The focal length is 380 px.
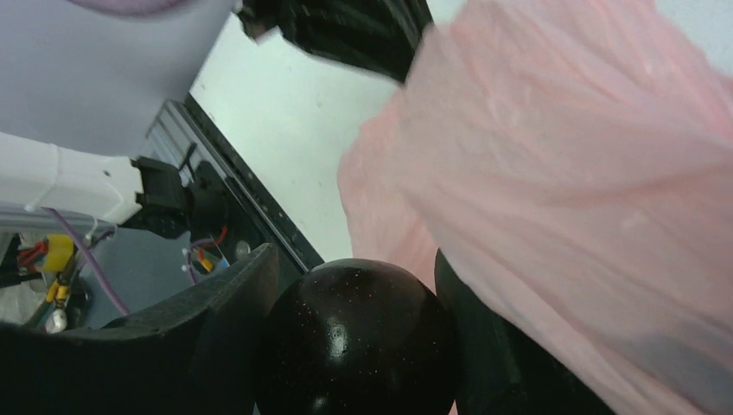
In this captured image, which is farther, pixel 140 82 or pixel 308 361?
pixel 140 82

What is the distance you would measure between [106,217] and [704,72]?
0.560m

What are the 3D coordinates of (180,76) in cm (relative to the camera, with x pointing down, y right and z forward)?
(-24.5, -34.4, 69.8)

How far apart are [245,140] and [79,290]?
58.8cm

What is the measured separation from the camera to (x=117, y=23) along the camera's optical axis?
58.6cm

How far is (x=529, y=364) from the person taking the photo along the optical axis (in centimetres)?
6.7

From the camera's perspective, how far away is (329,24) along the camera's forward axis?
190mm

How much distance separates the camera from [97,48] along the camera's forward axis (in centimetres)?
58.9

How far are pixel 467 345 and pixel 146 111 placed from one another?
77.1 centimetres

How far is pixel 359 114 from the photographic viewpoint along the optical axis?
1.484 feet

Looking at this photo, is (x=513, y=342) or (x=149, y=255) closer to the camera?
(x=513, y=342)

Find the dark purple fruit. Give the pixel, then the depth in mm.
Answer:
[359,328], 95 mm

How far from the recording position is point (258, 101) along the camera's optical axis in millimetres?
563

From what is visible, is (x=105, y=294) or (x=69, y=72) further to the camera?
(x=105, y=294)

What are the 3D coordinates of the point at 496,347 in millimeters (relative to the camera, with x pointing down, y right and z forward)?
(31, 29, 82)

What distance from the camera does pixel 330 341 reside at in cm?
9.5

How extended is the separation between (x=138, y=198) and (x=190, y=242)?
0.170 meters

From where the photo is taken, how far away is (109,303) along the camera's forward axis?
29.34 inches
